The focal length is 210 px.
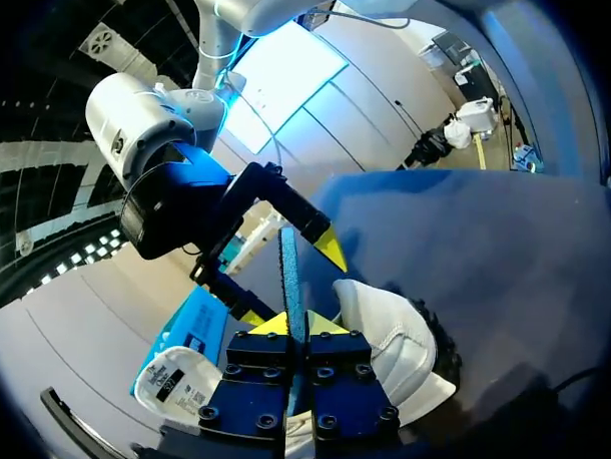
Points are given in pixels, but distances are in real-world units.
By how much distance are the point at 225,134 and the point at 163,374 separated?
7.426ft

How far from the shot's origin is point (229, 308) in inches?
7.31

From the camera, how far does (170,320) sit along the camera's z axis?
64.9cm

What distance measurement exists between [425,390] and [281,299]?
1.223 feet

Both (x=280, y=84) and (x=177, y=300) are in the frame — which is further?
(x=177, y=300)

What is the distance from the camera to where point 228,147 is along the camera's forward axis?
79.12 inches

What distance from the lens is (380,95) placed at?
6.055 ft

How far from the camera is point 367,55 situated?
166.1 cm

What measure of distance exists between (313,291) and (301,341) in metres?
0.297

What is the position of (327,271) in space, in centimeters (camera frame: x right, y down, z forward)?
(4.1, 7.8, 39.3)

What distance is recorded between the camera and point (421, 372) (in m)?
0.089

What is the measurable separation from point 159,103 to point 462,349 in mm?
366

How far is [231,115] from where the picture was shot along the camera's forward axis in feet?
4.849

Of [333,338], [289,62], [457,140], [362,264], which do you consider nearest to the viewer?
[333,338]

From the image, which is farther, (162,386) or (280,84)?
(280,84)

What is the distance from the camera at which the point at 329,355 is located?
0.229ft

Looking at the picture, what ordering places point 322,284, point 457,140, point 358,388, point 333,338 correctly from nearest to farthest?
point 358,388, point 333,338, point 322,284, point 457,140

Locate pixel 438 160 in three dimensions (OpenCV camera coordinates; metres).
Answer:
(1.349, -0.694, 1.763)

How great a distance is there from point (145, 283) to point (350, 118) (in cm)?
289.5

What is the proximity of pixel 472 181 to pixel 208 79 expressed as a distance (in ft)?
2.148

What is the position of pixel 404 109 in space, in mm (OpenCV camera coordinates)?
(1103, -1326, 1895)

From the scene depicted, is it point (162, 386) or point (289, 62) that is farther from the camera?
point (289, 62)

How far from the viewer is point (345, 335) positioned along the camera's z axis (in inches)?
3.26
